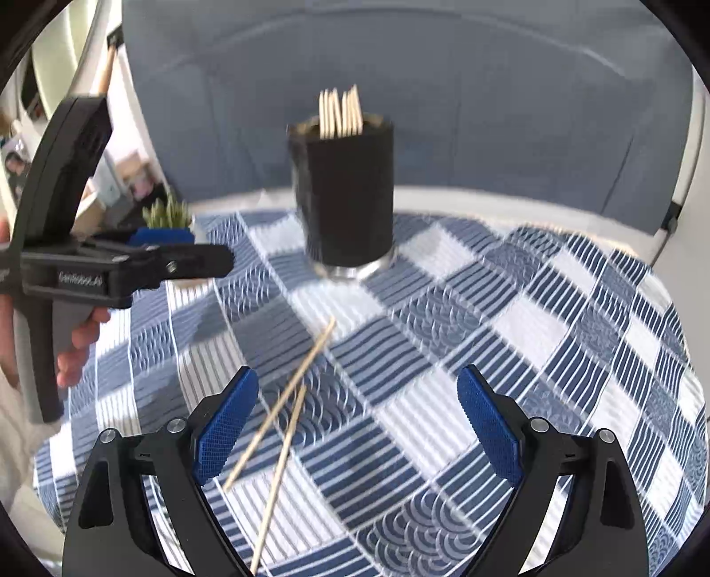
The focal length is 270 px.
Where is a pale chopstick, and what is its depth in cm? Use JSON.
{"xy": [324, 337], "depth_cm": 25.9}
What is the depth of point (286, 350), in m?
0.252
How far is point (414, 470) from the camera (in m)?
0.173
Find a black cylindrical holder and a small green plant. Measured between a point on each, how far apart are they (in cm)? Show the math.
Black cylindrical holder: at (344, 179), depth ≈ 22.2 cm
Small green plant: at (173, 215), depth ≈ 26.8 cm
Difference across the image ≈ 21.1 cm
Depth difference = 26.8 − 22.2 = 4.6 cm
Total distance = √(difference across the image² + depth difference²) = √(21.1² + 4.6²) = 21.6 cm
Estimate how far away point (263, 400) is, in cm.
21.9
